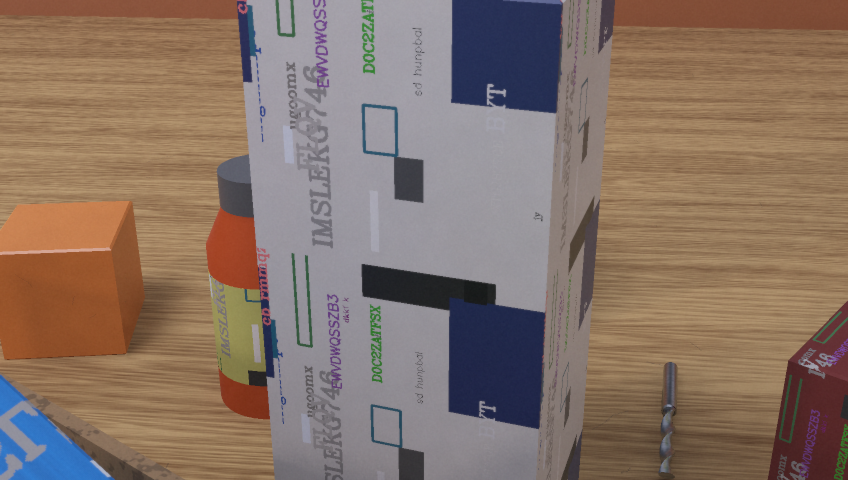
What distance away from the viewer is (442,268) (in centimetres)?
23.8

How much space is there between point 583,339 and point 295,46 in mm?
127

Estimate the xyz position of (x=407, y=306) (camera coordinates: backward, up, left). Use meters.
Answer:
(-0.245, -0.016, 0.004)

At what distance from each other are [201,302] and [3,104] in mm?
362

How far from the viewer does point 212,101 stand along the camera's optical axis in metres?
0.756

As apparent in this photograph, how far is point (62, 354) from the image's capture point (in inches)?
17.09

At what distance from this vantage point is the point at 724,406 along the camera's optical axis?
40.2 centimetres

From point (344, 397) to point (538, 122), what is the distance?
0.300 ft

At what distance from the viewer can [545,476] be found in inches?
10.53

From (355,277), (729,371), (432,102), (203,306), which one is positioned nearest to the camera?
(432,102)

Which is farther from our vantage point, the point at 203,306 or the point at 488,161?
the point at 203,306

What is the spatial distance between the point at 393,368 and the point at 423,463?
0.092ft

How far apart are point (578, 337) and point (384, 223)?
0.081 metres

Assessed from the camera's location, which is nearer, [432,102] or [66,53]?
[432,102]

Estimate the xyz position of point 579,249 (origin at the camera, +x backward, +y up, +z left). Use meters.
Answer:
(-0.270, -0.002, -0.041)

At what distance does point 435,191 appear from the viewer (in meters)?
0.230

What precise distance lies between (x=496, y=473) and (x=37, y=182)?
44.4 centimetres

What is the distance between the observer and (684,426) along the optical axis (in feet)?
1.280

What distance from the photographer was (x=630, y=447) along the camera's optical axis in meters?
0.378

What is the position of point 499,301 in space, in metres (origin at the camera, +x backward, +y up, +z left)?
(-0.236, -0.014, -0.017)

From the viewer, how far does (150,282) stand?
1.632 ft

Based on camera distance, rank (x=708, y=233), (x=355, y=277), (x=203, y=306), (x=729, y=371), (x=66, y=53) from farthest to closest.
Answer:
1. (x=66, y=53)
2. (x=708, y=233)
3. (x=203, y=306)
4. (x=729, y=371)
5. (x=355, y=277)

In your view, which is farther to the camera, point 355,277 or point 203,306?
point 203,306
